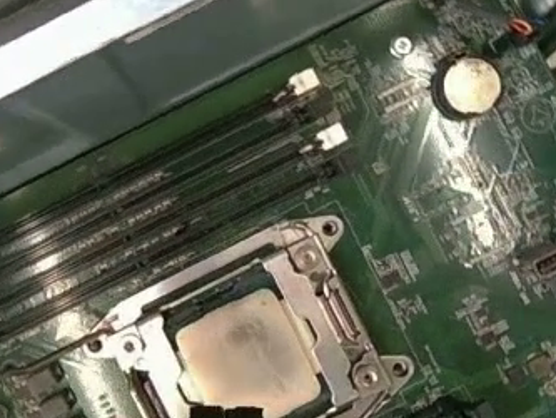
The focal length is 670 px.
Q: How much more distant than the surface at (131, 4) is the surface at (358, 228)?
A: 15.6 centimeters
